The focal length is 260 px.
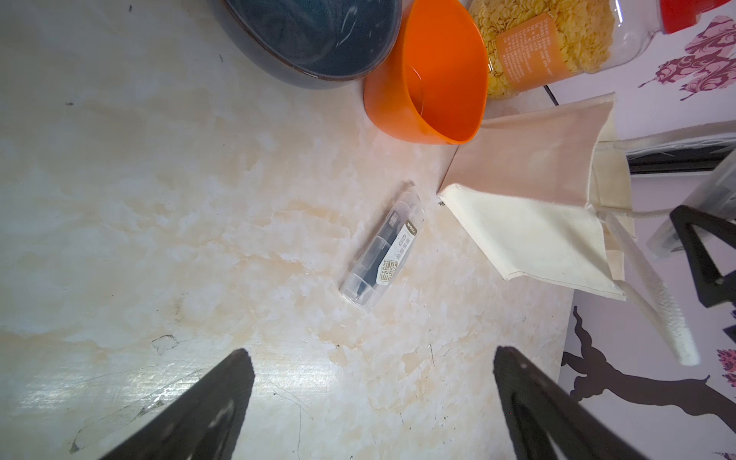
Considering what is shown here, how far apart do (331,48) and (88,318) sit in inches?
9.68

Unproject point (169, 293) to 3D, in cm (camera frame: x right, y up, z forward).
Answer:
(-14.0, -4.7, 17.9)

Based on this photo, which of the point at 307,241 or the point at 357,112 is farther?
the point at 357,112

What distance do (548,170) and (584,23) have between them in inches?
5.63

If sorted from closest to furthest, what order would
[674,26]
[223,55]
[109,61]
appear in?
[109,61] → [223,55] → [674,26]

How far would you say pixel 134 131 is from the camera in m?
0.162

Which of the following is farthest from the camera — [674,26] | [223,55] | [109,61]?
[674,26]

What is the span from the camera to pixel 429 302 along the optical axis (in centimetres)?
33.6

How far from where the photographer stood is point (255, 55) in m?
0.157

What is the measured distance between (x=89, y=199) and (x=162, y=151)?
1.81 inches

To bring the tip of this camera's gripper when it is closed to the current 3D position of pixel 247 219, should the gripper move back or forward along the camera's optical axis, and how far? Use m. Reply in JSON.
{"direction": "forward", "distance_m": 0.109}

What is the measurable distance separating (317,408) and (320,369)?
37 mm

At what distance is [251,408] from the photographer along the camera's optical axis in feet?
0.708

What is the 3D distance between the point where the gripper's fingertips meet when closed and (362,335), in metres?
0.192

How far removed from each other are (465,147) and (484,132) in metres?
0.027

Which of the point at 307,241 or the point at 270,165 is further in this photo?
the point at 307,241

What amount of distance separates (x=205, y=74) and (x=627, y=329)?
931 millimetres

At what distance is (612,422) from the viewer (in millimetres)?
604

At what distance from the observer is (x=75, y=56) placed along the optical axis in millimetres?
146

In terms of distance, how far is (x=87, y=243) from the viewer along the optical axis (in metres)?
0.154

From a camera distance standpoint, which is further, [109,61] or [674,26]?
[674,26]

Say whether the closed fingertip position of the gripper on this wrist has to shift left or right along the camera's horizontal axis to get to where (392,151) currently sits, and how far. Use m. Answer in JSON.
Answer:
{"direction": "right", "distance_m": 0.024}

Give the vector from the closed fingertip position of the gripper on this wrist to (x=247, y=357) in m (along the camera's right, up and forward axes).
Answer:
(-0.046, 0.003, 0.000)

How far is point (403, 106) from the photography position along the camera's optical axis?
0.669 feet

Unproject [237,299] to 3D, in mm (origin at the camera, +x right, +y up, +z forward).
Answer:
(-106, -58, 204)

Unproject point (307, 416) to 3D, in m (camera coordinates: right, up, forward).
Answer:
(-0.061, -0.175, 0.246)

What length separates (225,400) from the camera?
81 mm
